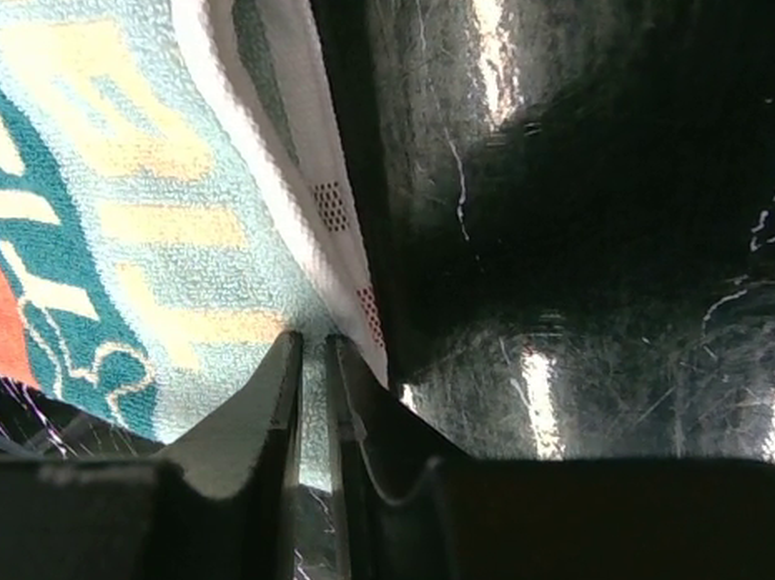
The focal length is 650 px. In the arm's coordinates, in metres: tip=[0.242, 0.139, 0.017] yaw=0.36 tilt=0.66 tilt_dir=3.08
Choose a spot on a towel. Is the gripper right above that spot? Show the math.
Towel: at (83, 120)
Spot straight below the gripper: (313, 349)
Gap right in the picture ~ -0.050 m
Gap up in the picture ~ 0.048 m
Picture right, in the arm's axes = (cos(yaw), sin(yaw)) = (cos(0.36), sin(0.36)) = (0.936, 0.352)
Picture up, in the arm's axes = (-sin(yaw), cos(yaw)) = (-0.352, 0.936)
Move = gap right * picture right + gap up * picture up = -0.050 * (0.936, 0.352) + 0.048 * (-0.352, 0.936) = (-0.064, 0.027) m
Goal = tip + move = (0.242, 0.139) + (-0.064, 0.027) = (0.178, 0.166) m
Length of the move = sqrt((-0.064)**2 + 0.027**2) = 0.069 m
Lined up (within 0.02 m)? 0.069 >= 0.02, so no
